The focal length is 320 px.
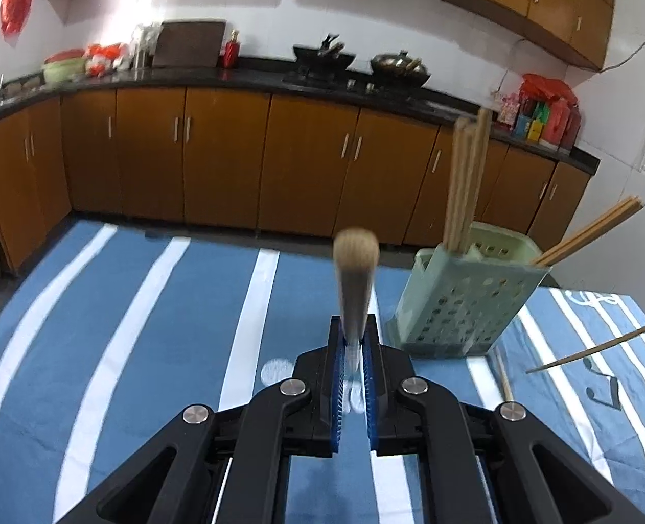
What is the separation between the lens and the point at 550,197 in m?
1.464

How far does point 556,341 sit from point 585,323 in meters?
0.129

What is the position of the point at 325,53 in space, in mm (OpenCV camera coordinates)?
(-8, -909, 1170)

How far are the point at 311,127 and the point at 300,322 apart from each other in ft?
3.586

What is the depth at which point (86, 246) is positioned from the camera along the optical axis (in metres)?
0.362

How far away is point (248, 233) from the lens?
1582mm

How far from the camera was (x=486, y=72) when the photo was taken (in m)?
1.543

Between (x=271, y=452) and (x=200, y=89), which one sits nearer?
(x=271, y=452)

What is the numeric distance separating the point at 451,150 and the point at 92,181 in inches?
71.29

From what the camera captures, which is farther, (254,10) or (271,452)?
(254,10)

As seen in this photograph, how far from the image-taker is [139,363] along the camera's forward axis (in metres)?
0.257

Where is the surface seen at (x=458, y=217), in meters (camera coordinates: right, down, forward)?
(0.097, -0.031, 0.209)

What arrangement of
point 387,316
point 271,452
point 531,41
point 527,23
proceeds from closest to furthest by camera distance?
point 271,452, point 387,316, point 527,23, point 531,41

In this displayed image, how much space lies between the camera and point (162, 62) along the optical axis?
4.495 feet

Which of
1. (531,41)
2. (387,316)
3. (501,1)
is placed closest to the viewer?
(387,316)

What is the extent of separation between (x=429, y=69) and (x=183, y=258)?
181.9 cm

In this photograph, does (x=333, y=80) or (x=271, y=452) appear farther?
(x=333, y=80)

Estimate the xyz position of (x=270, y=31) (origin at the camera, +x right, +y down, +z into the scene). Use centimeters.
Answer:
(-32.5, -127.1, 140.1)

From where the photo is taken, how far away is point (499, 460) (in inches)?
2.20

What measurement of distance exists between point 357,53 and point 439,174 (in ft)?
2.824

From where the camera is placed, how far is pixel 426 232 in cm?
160.8

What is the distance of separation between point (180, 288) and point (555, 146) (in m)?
2.097

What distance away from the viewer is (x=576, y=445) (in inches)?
8.85
